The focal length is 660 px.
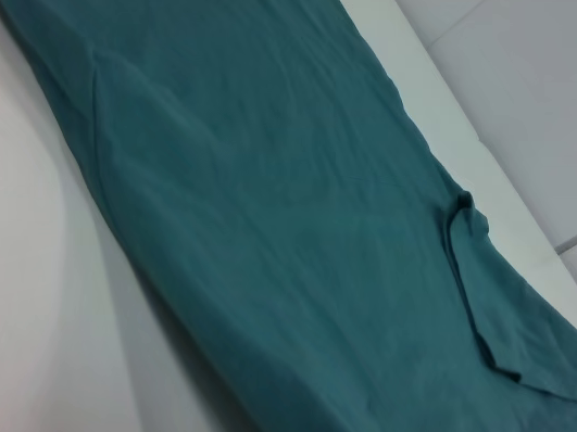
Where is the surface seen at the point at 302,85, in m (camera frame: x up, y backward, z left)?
(0.102, -0.522, -0.011)

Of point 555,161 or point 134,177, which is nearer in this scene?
point 134,177

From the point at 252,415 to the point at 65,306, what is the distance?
9.2cm

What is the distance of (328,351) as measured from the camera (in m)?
0.330

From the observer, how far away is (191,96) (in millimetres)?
381

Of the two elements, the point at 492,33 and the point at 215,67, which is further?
the point at 492,33

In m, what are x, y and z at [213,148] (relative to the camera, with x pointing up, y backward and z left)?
(0.037, -0.358, 0.041)

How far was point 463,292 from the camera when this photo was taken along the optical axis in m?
0.513

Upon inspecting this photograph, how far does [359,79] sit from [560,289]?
14.69 inches

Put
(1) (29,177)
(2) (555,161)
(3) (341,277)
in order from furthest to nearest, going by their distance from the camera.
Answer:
(2) (555,161), (3) (341,277), (1) (29,177)

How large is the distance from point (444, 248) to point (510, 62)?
0.567 meters

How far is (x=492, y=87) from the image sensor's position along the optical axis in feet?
3.345

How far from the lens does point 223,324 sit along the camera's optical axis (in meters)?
0.275

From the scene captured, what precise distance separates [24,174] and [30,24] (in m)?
0.083

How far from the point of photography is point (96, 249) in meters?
0.261

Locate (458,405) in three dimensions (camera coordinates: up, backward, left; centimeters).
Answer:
(-11.4, -40.2, -10.1)

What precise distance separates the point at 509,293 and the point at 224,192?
32.9cm

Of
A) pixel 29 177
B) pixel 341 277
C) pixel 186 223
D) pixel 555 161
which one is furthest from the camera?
pixel 555 161

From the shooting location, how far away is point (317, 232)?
39.6 cm

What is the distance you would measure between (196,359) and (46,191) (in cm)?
9.1

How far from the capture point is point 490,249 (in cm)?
59.0

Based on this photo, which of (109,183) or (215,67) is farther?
(215,67)

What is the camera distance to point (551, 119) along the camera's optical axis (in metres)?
0.963
